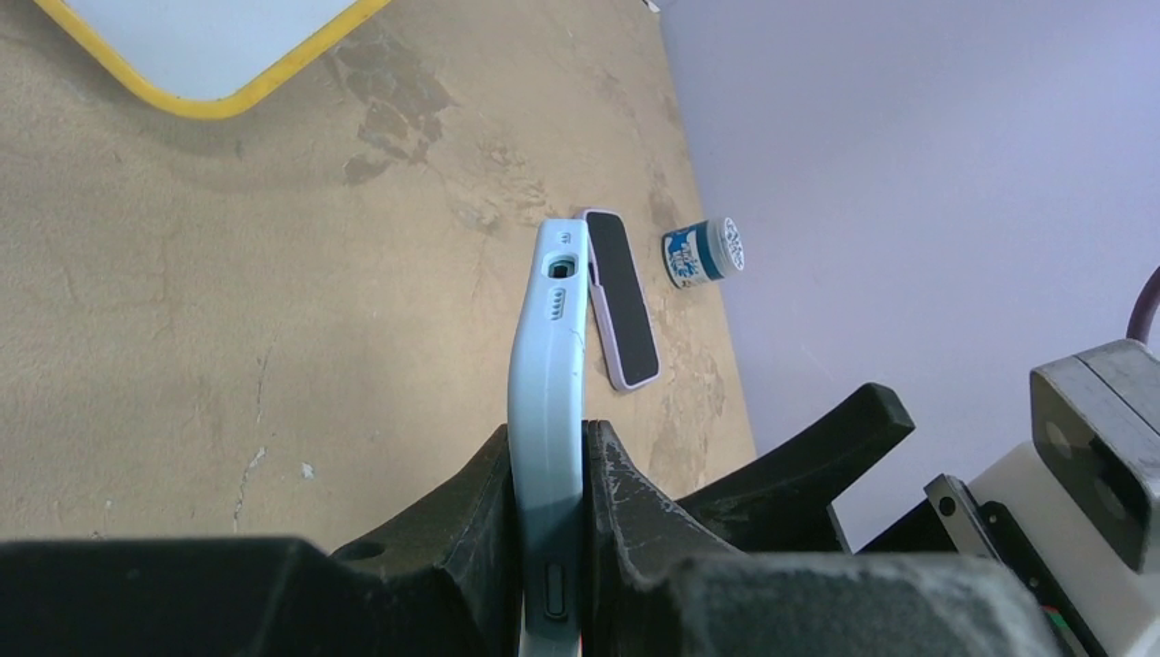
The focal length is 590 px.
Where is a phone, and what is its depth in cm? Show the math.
Pixel: (614, 281)
Edge pixels: (597, 208), (638, 386)
Span in pixels = √((638 − 597)² + (386 − 208)²) = 183 px
True span ≈ 15.1 cm
Distance from the camera = focal length × true span / span in pixels = 590 × 15.1 / 183 = 48.7 cm
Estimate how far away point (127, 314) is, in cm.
19.6
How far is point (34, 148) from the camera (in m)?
0.184
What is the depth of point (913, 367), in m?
0.707
